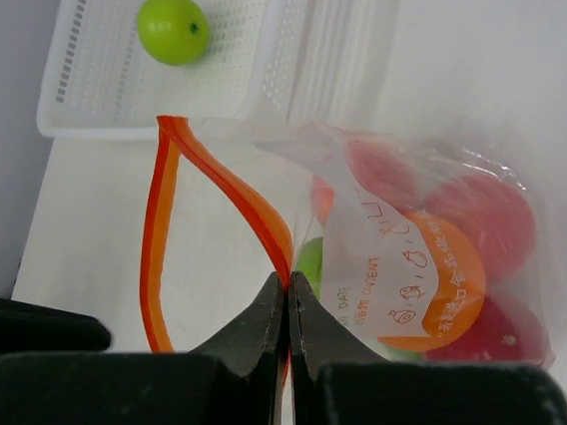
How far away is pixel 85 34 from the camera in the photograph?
542 mm

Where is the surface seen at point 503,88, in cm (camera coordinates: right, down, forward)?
(18.1, -10.2, 31.6)

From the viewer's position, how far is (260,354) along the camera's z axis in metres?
0.074

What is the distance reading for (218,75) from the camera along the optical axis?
0.490 metres

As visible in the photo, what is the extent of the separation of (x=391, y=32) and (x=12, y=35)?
644 millimetres

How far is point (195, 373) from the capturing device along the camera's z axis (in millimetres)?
33

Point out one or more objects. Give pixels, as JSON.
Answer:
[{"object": "clear floppy zip-top bag", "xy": [377, 183]}]

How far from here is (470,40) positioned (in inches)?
13.31

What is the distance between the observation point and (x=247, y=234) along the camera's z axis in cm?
42.8

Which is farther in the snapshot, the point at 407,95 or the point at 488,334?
the point at 407,95

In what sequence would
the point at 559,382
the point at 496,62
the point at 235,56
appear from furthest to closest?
the point at 235,56 → the point at 496,62 → the point at 559,382

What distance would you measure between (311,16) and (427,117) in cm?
18.5

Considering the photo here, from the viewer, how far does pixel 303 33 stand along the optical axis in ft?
1.428

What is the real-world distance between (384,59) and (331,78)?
0.056m

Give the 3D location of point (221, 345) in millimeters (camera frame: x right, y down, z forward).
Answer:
(-13, 27, 78)

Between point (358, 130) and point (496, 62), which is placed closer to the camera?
point (496, 62)

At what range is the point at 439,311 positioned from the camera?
0.821 feet

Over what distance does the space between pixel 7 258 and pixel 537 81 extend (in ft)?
2.770
